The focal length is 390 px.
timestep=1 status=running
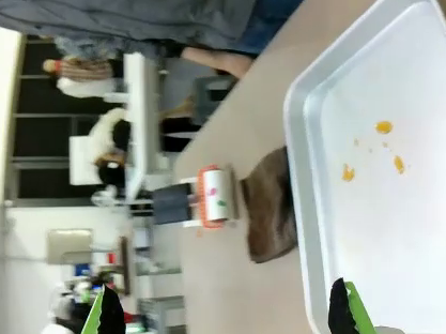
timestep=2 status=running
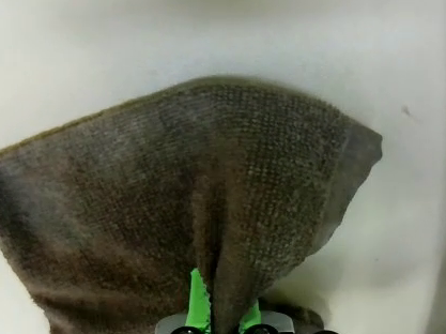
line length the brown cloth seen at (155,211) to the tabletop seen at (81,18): 7.4 centimetres
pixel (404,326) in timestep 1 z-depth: 36.1 centimetres
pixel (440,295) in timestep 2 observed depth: 15.9 centimetres
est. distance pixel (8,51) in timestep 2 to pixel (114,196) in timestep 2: 7.1 centimetres
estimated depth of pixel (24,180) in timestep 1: 553.4 centimetres
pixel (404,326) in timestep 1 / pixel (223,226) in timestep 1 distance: 54.5 centimetres
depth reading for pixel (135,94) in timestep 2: 13.6 centimetres
